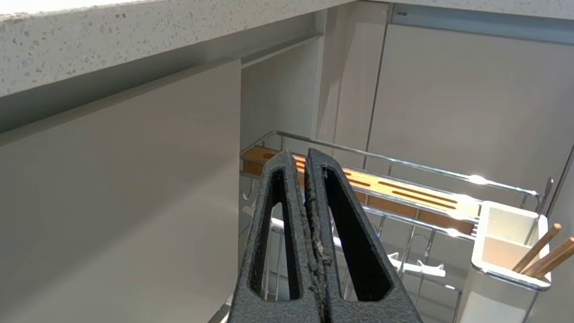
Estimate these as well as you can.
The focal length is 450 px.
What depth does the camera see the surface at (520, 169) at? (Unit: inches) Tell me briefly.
Maybe 29.7 inches.
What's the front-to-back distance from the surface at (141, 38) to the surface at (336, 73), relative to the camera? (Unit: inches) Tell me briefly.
Roughly 18.3 inches.
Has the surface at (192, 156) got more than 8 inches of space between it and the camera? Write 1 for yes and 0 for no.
1
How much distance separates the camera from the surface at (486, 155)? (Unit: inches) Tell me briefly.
I'd estimate 30.2 inches.
